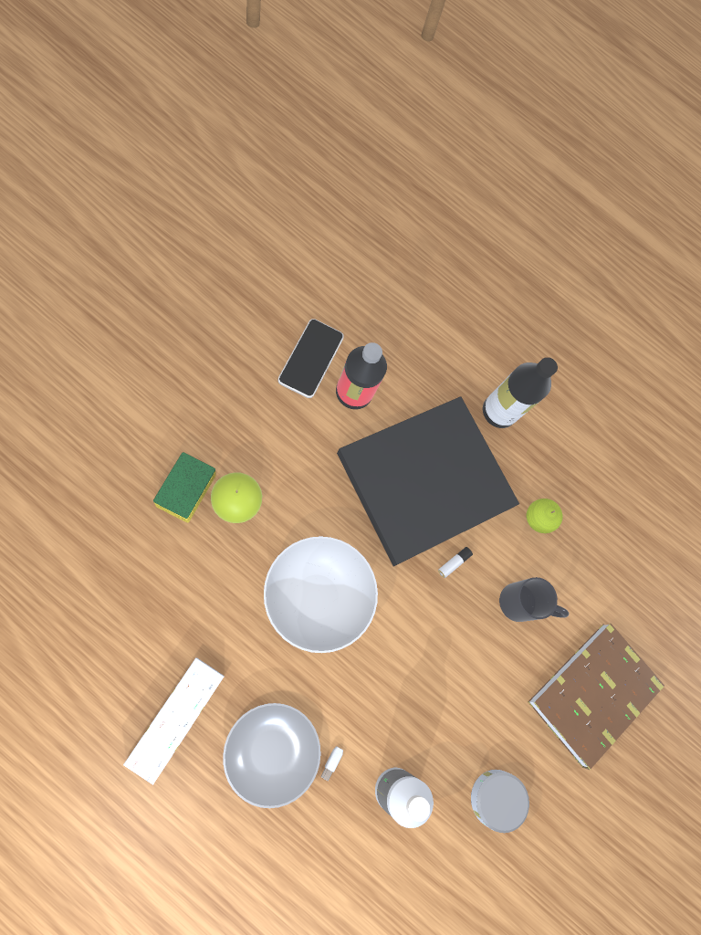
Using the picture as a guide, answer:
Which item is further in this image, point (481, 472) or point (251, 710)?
point (481, 472)

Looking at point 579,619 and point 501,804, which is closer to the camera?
point 501,804

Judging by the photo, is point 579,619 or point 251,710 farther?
point 579,619

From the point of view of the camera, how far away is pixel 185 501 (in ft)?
3.476

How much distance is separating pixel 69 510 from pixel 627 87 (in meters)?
1.507

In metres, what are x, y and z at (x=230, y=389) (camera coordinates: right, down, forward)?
(-0.210, -0.136, 1.166)

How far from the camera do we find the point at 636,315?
1.357 meters

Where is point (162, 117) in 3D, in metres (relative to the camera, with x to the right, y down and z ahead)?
(-0.364, -0.679, 1.294)

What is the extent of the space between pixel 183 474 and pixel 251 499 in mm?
121

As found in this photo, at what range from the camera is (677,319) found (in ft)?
4.503

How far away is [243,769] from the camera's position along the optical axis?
3.270 ft

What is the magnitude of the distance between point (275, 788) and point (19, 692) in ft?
1.322

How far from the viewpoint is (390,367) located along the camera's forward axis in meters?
1.230

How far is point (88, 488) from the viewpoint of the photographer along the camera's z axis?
3.537ft

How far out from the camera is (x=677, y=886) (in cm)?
106.5

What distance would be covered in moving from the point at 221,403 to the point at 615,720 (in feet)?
2.779

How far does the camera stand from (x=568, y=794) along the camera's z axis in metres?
1.075
